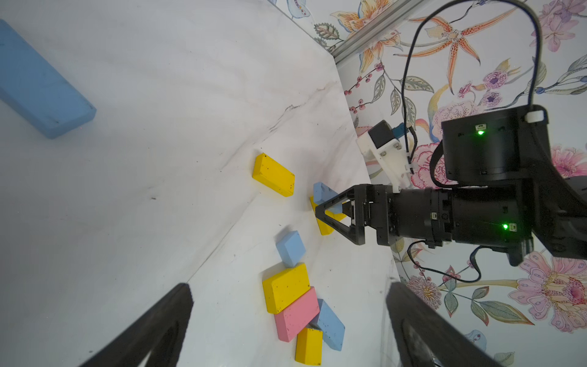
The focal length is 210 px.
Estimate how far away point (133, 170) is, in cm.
15.8
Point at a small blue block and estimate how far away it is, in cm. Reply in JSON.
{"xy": [290, 246], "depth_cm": 24.8}
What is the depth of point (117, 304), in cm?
13.4
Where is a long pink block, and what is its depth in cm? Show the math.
Location: (298, 314)
Edge pixels: (277, 331), (317, 301)
Apparent size = sqrt((317 - 277)^2 + (331 - 301)^2) = 50 px
Physical size: about 5.9 cm
Depth = focal length * physical size / apparent size = 210 * 5.9 / 50 = 24.8 cm
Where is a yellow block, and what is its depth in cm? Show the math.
Location: (270, 172)
Edge pixels: (268, 186), (280, 165)
Apparent size = sqrt((280 - 268)^2 + (186 - 165)^2) = 24 px
Physical size: about 3.2 cm
Depth = focal length * physical size / apparent size = 210 * 3.2 / 24 = 28.0 cm
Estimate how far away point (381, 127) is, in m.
0.261
